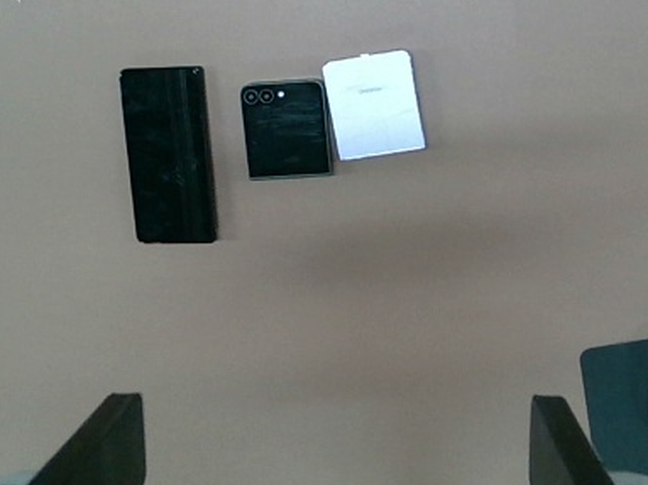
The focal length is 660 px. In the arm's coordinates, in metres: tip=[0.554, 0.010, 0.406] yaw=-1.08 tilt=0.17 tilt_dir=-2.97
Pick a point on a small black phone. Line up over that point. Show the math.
Small black phone: at (285, 117)
Where the gripper would land: (391, 118)
Gap right in the image: about -0.090 m
Gap up in the image: about 0.002 m
Image right, in the arm's axes = (cos(yaw), sin(yaw)) = (cos(-1.08), sin(-1.08)) = (0.471, -0.882)
Image up, in the arm's axes = (-sin(yaw), cos(yaw)) = (0.882, 0.471)
Move = gap right * image right + gap up * image up = -0.090 * (0.471, -0.882) + 0.002 * (0.882, 0.471) = (-0.041, 0.080) m
New position = tip + move = (0.554, 0.010) + (-0.041, 0.080) = (0.513, 0.090) m
Distance to move = sqrt((-0.041)^2 + 0.080^2) = 0.090 m
Already lined up (within 0.02 m)? 0.090 >= 0.02, so no
